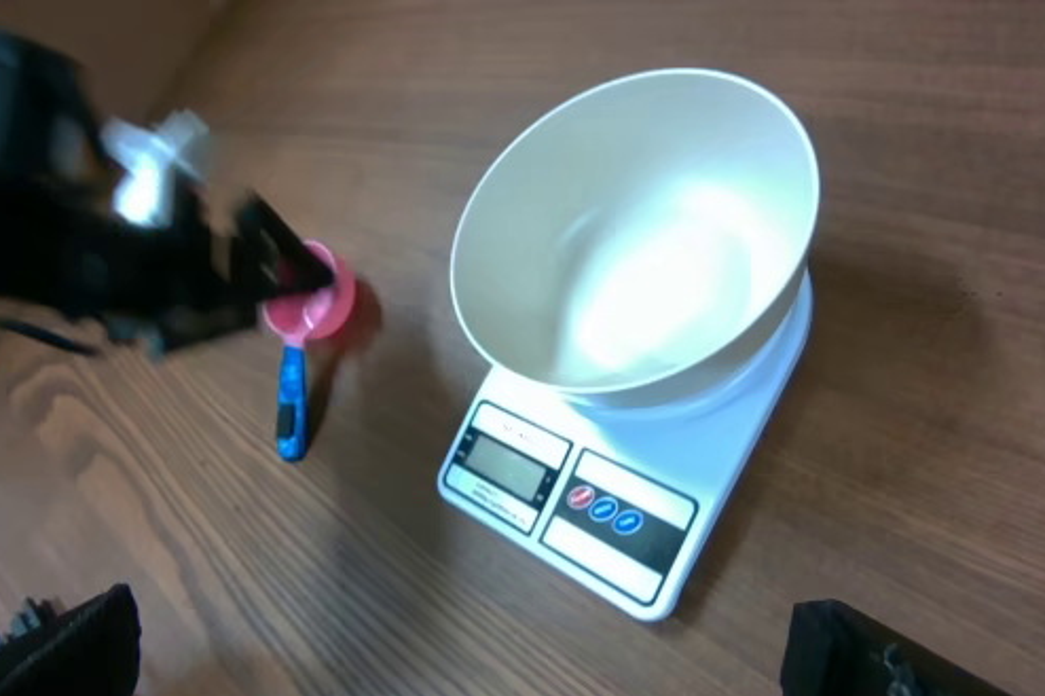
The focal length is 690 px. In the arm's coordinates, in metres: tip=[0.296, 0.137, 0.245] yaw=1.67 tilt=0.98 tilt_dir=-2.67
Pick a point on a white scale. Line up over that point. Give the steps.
White scale: at (599, 485)
Where the gripper would land: (750, 690)
Gap right in the image ≈ -0.056 m
Gap up in the image ≈ 0.096 m
Image right, in the arm's axes = (cos(yaw), sin(yaw)) = (cos(1.67), sin(1.67)) = (-0.099, 0.995)
Image up, in the arm's axes = (-sin(yaw), cos(yaw)) = (-0.995, -0.099)
Move = gap right × image right + gap up × image up = -0.056 × (-0.099, 0.995) + 0.096 × (-0.995, -0.099) = (-0.090, -0.065) m
New position = tip + move = (0.296, 0.137) + (-0.090, -0.065) = (0.206, 0.072) m
Distance to move = √((-0.090)² + (-0.065)²) = 0.111 m
Lined up to begin with (within 0.02 m)? 0.111 ≥ 0.02, so no
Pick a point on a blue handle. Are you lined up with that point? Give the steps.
Blue handle: at (295, 358)
Where the gripper would land: (750, 690)
Gap right in the image ≈ -0.278 m
Gap up in the image ≈ 0.223 m
Image right, in the arm's axes = (cos(yaw), sin(yaw)) = (cos(1.67), sin(1.67)) = (-0.099, 0.995)
Image up, in the arm's axes = (-sin(yaw), cos(yaw)) = (-0.995, -0.099)
Move = gap right × image right + gap up × image up = -0.278 × (-0.099, 0.995) + 0.223 × (-0.995, -0.099) = (-0.194, -0.299) m
New position = tip + move = (0.296, 0.137) + (-0.194, -0.299) = (0.102, -0.162) m
Distance to move = √((-0.194)² + (-0.299)²) = 0.356 m
Lined up (within 0.02 m)? 0.356 ≥ 0.02, so no
